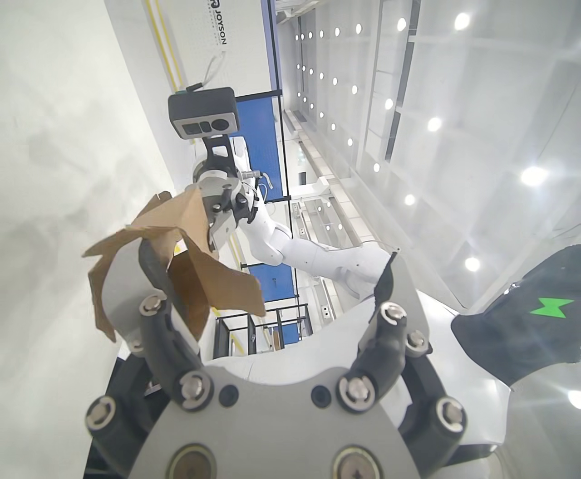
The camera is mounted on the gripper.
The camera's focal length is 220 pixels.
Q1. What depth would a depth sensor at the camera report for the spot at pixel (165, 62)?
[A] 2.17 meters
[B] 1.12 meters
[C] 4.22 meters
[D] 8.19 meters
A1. [A]

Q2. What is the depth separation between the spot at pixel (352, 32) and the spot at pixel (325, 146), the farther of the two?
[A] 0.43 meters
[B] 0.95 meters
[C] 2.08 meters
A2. [C]

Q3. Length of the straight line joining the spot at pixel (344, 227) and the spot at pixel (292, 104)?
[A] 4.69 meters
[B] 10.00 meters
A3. [A]

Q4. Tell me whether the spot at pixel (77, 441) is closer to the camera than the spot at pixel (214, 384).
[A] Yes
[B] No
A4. [B]

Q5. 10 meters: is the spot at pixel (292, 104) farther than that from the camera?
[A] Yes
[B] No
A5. [B]

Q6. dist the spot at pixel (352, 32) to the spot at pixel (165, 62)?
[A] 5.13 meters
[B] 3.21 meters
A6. [A]

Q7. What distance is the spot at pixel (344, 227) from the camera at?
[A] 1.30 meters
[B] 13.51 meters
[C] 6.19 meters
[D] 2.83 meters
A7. [C]

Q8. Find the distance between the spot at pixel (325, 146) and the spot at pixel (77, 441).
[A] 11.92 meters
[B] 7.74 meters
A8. [B]

